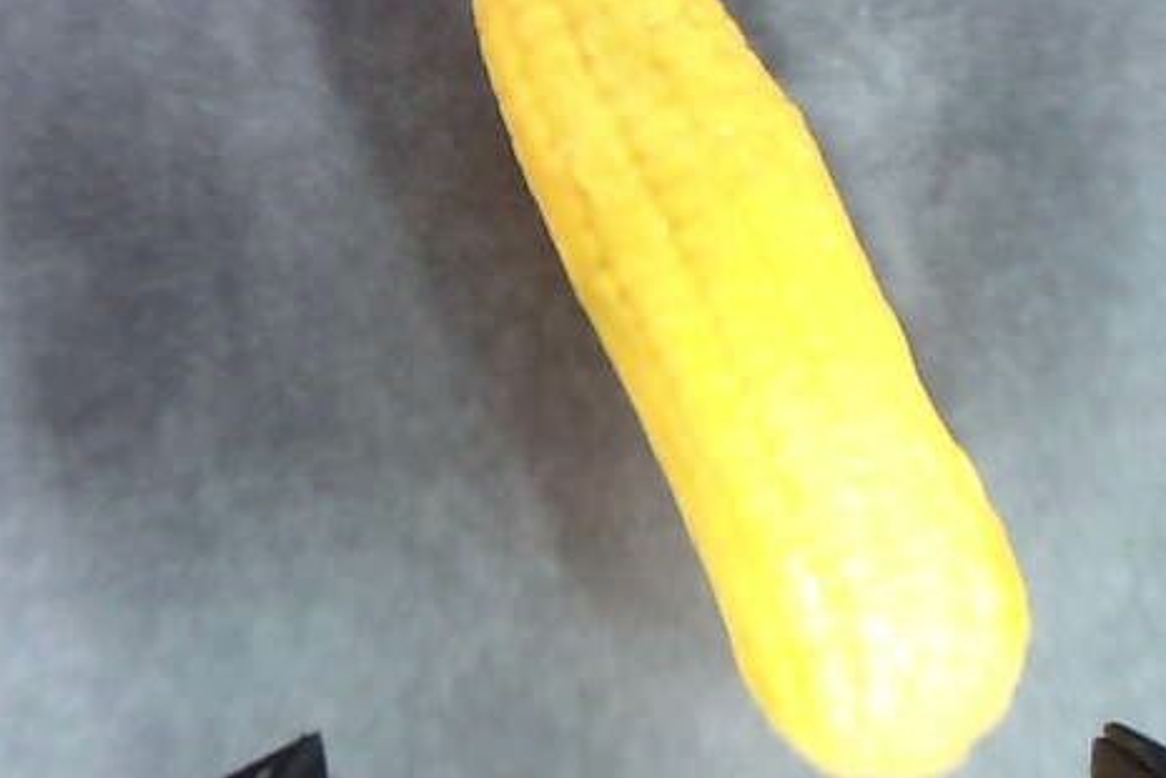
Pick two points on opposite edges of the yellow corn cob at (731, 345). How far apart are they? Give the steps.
Actual span ≈ 3.9 cm
Endpoints: (628, 391), (877, 283)
Span in pixels = √((877 − 628)² + (391 − 283)²) = 271 px
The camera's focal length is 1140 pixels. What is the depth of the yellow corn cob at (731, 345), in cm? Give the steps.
Depth = focal length × actual span ÷ span in pixels = 1140 × 3.9 ÷ 271 = 16.4 cm
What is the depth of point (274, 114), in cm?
18.2
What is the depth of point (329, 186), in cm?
18.4
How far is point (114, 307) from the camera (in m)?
0.182
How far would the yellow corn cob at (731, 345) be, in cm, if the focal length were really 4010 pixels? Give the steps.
Depth = focal length × actual span ÷ span in pixels = 4010 × 3.9 ÷ 271 = 57.7 cm
